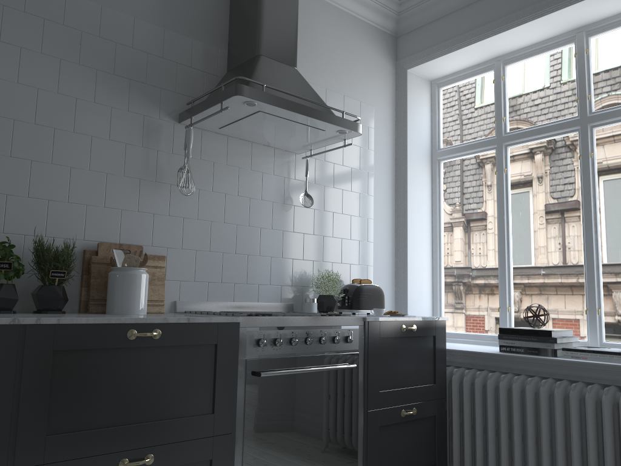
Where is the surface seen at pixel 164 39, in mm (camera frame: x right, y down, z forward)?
(-780, -1031, 2863)

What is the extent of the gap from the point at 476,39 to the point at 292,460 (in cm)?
289

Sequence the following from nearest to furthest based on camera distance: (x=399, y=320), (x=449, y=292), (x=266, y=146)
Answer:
(x=399, y=320)
(x=266, y=146)
(x=449, y=292)

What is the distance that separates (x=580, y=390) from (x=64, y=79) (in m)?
2.94

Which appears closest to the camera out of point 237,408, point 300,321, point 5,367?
point 5,367

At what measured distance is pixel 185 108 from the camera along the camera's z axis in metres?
2.91

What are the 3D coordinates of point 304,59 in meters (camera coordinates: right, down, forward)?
(-0.04, -1.14, 3.52)

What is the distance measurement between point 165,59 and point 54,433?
75.4 inches

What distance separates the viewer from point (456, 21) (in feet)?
12.4

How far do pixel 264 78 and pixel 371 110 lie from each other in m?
1.35

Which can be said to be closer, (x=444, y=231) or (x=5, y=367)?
(x=5, y=367)

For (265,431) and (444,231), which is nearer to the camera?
(265,431)

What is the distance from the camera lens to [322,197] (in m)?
3.52

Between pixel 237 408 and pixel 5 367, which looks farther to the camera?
pixel 237 408

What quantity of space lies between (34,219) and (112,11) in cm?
112

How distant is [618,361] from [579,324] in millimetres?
595

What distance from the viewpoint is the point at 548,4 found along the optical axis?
326cm

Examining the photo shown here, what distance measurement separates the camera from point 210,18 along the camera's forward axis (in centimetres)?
307

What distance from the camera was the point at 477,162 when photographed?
155 inches

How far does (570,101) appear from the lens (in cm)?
346

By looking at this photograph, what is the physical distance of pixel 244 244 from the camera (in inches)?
122

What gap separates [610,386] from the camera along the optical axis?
2793mm

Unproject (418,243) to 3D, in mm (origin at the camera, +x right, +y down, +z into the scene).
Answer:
(801, 74, 4002)
